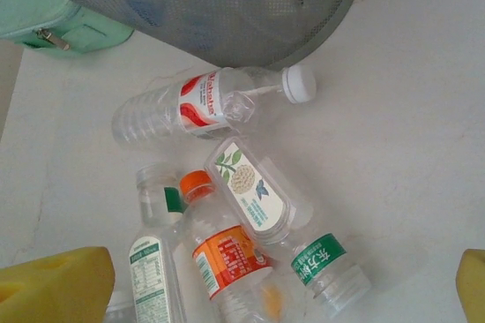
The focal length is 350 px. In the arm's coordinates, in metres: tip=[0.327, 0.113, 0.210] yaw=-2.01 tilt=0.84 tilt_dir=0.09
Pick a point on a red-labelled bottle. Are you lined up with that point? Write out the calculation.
Red-labelled bottle: pixel (207, 101)
Where the gripper would land if it went straight down: (409, 240)
Error right in the image ≈ -0.149 m
Error up in the image ≈ 0.113 m
Image right, in the arm's axes = (cos(yaw), sin(yaw)) = (cos(-2.01), sin(-2.01)) = (-0.425, -0.905)
Image up, in the arm's axes = (-sin(yaw), cos(yaw)) = (0.905, -0.425)
Move = error right × image right + error up × image up = -0.149 × (-0.425, -0.905) + 0.113 × (0.905, -0.425) = (0.166, 0.087) m
Goal = tip + move = (0.327, 0.113) + (0.166, 0.087) = (0.493, 0.200) m
Length of the move = √(0.166² + 0.087²) = 0.187 m
Lined up (within 0.02 m)? 0.187 ≥ 0.02, so no
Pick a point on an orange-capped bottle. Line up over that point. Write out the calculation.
Orange-capped bottle: pixel (225, 256)
Where the gripper would land if it went straight down: (409, 240)
Error right in the image ≈ -0.131 m
Error up in the image ≈ -0.015 m
Image right, in the arm's axes = (cos(yaw), sin(yaw)) = (cos(-2.01), sin(-2.01)) = (-0.425, -0.905)
Image up, in the arm's axes = (-sin(yaw), cos(yaw)) = (0.905, -0.425)
Move = error right × image right + error up × image up = -0.131 × (-0.425, -0.905) + (-0.015) × (0.905, -0.425) = (0.042, 0.125) m
Goal = tip + move = (0.327, 0.113) + (0.042, 0.125) = (0.369, 0.238) m
Length of the move = √(0.042² + 0.125²) = 0.132 m
Lined up already (within 0.02 m)? 0.132 ≥ 0.02, so no
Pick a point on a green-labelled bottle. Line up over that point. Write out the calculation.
Green-labelled bottle: pixel (322, 265)
Where the gripper would land if it went straight down: (409, 240)
Error right in the image ≈ -0.052 m
Error up in the image ≈ -0.017 m
Image right, in the arm's axes = (cos(yaw), sin(yaw)) = (cos(-2.01), sin(-2.01)) = (-0.425, -0.905)
Image up, in the arm's axes = (-sin(yaw), cos(yaw)) = (0.905, -0.425)
Move = error right × image right + error up × image up = -0.052 × (-0.425, -0.905) + (-0.017) × (0.905, -0.425) = (0.007, 0.054) m
Goal = tip + move = (0.327, 0.113) + (0.007, 0.054) = (0.334, 0.167) m
Length of the move = √(0.007² + 0.054²) = 0.054 m
Lined up already (within 0.02 m)? 0.054 ≥ 0.02, so no
